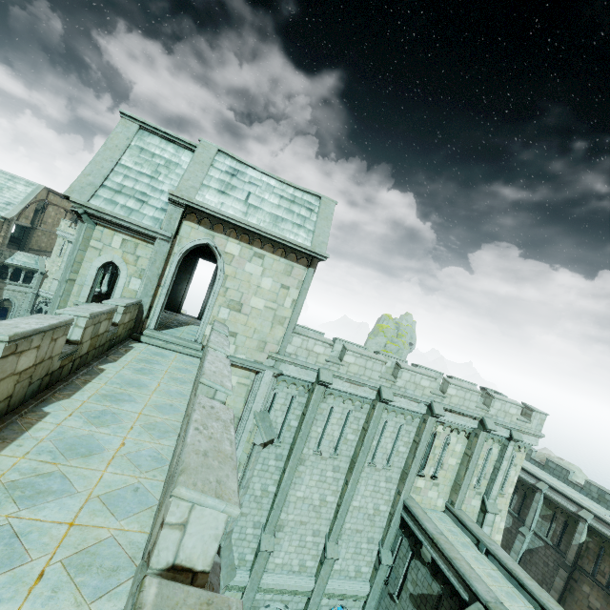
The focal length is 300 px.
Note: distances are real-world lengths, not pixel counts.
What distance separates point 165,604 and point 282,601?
723 inches

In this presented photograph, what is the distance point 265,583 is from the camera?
566 inches

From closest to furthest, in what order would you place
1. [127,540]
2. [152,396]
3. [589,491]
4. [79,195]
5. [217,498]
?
[217,498], [127,540], [152,396], [79,195], [589,491]

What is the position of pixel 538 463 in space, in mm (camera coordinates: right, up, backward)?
(25269, -17138, -32938)

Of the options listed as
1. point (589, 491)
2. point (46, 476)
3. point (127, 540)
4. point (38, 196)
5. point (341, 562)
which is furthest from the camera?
point (38, 196)

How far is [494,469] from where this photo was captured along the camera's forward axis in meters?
18.2

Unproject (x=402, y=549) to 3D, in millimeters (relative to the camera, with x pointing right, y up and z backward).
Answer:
(4992, -12493, -15586)

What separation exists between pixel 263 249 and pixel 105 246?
20.3 feet

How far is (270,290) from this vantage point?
13703 mm

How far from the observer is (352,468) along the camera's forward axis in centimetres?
1538

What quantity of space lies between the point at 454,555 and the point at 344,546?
5.44 meters

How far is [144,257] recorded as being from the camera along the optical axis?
12.3 m

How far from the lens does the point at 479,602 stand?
36.9 ft

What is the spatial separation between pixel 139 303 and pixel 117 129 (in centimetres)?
769

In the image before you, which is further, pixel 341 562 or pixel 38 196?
pixel 38 196

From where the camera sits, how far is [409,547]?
1525 cm

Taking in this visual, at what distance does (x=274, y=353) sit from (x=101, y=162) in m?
10.5

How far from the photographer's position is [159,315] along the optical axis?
1274 cm

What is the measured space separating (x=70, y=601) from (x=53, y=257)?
54225mm

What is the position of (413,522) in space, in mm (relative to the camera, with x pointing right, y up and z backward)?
(5415, -10901, -15266)

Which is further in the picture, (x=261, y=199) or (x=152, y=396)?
(x=261, y=199)

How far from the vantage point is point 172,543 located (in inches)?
107

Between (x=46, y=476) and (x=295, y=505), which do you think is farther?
(x=295, y=505)
